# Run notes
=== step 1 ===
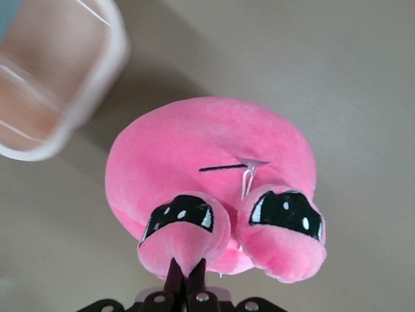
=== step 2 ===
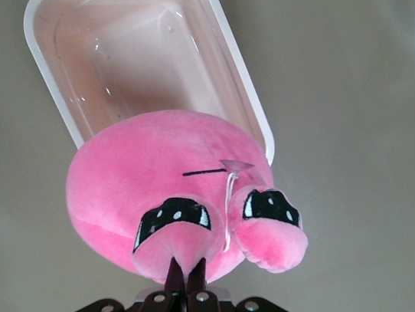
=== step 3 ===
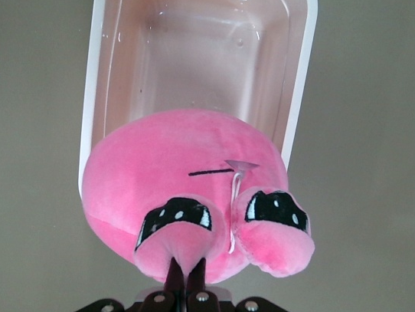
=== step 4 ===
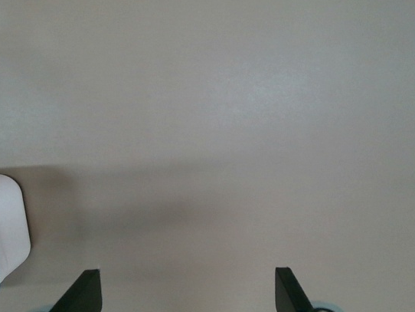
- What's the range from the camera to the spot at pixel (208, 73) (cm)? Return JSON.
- {"value_cm": 56.7}
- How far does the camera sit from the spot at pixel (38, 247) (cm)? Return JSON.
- {"value_cm": 62.1}
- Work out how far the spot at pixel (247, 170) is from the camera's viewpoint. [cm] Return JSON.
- {"value_cm": 58.5}
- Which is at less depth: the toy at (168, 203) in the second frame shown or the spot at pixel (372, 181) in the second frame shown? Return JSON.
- {"value": "toy at (168, 203) in the second frame shown"}
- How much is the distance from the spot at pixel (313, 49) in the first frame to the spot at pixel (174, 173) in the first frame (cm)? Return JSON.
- {"value_cm": 35.8}
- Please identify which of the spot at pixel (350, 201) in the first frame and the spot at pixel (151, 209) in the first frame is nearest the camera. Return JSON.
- {"value": "spot at pixel (151, 209) in the first frame"}
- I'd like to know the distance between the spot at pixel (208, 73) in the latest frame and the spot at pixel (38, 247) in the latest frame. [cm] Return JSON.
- {"value_cm": 50.9}
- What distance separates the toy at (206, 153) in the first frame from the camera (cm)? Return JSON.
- {"value_cm": 22.7}
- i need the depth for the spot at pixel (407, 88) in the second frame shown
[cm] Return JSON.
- {"value_cm": 52.9}
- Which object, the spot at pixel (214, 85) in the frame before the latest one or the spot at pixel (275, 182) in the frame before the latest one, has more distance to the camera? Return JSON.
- {"value": "spot at pixel (214, 85) in the frame before the latest one"}
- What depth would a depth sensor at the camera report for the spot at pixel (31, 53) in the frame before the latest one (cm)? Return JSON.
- {"value_cm": 43.6}
